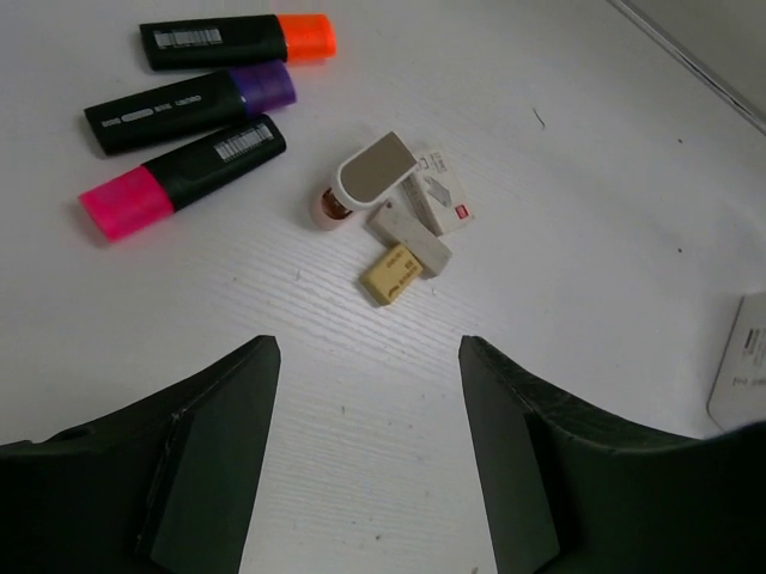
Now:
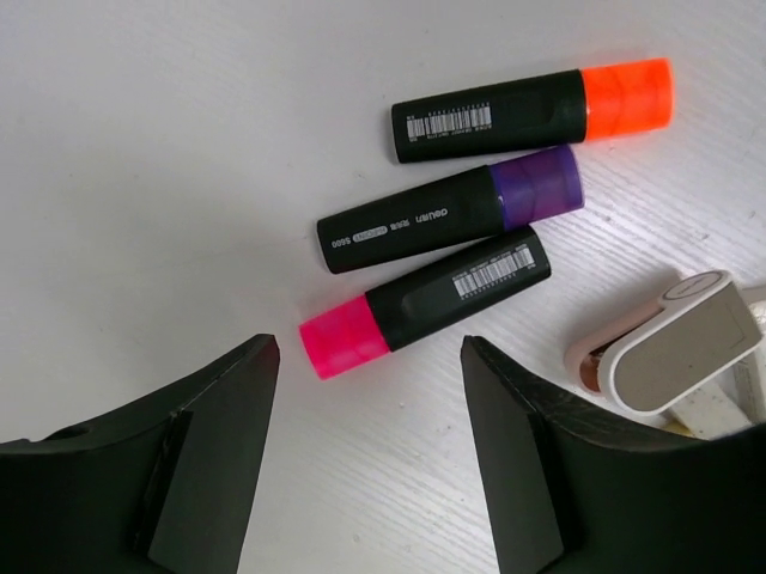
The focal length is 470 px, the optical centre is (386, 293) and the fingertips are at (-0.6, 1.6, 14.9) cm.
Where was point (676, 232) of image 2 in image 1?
[357, 124]
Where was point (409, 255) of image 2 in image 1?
[172, 137]
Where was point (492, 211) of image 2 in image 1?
[235, 99]
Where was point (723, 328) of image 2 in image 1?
[394, 153]
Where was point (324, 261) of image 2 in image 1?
[97, 142]
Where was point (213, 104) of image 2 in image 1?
out of view
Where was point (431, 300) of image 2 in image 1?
[201, 165]
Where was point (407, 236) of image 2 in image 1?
[169, 119]
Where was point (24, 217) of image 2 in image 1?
out of view
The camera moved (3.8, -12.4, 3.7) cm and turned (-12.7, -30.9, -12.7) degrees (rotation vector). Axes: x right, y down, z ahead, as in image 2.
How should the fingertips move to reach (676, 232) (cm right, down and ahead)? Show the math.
In image 1: (357, 124)
Lens distortion: small
Without the rotation = (357, 124) rotated by (12.7, 30.9, 12.7) degrees = (710, -18)
Parallax in y = -18 − 232 = -250 px
Pixels from centre = -18 − 293 = -311 px
Depth = (focal length × move down − pixels from centre × move ahead) / parallax = (470 × (-12.4) − (-311) × 3.7) / (-250) = (-5828 − (-1150.7)) / (-250) = -4677.3 / (-250) = 18.7 cm
Right of the camera ≈ 11.7 cm
Down from the camera ≈ -2.5 cm
From the fingertips = (right, down, depth) − fingertips = (11.7, -2.5, 18.7) − (-0.6, 1.6, 14.9) = (12.3, -4.1, 3.8) cm
If I closed now, would that point be between the fingertips? no
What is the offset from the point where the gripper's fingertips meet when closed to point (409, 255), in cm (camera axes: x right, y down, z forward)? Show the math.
In image 1: (172, 137)
Lens distortion: small
Without the rotation = (172, 137) rotated by (12.7, 30.9, 12.7) degrees = (482, 8)
Parallax in y = 8 − 255 = -247 px
Pixels from centre = 8 − 293 = -285 px
Depth = (focal length × move down − pixels from centre × move ahead) / parallax = (470 × (-12.4) − (-285) × 3.7) / (-247) = (-5828 − (-1054.5)) / (-247) = -4773.5 / (-247) = 19.3 cm
Right of the camera = (x − centre x) × depth / focal length = (409 − 386) × 19.3 / 470 = 0.9 cm
Down from the camera = (y − centre y) × depth / focal length = (255 − 293) × 19.3 / 470 = -1.6 cm
From the fingertips = (right, down, depth) − fingertips = (0.9, -1.6, 19.3) − (-0.6, 1.6, 14.9) = (1.5, -3.2, 4.4) cm
If I closed now, would that point be between the fingertips? no
